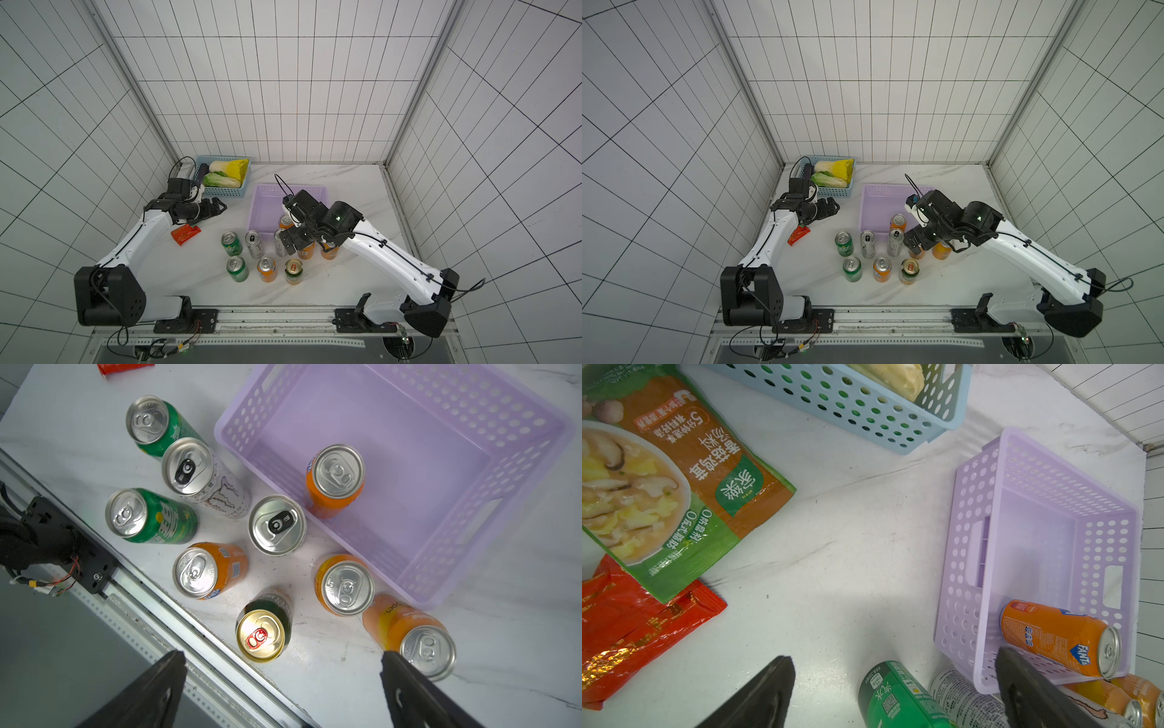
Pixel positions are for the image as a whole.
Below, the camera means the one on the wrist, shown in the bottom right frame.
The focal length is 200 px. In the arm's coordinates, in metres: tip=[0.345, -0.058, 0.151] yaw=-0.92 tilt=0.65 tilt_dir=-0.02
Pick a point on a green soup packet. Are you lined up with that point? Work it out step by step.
Green soup packet: pixel (661, 474)
Where the gripper would land if lowered straight down: (829, 601)
Error right in the image: about -0.125 m
Error up in the image: about 0.103 m
Image right, in the arm's axes = (cos(yaw), sin(yaw)) = (cos(-0.92), sin(-0.92)) = (0.606, -0.796)
Image up, in the arm's axes = (-sin(yaw), cos(yaw)) = (0.796, 0.606)
Move = error right * image right + error up * image up = -0.125 * (0.606, -0.796) + 0.103 * (0.796, 0.606) = (0.006, 0.162) m
Goal = tip + move = (0.345, -0.058) + (0.006, 0.162) = (0.351, 0.104) m
Length of the move = sqrt(0.006^2 + 0.162^2) = 0.162 m
Lined up (within 0.02 m)? 0.162 >= 0.02, so no
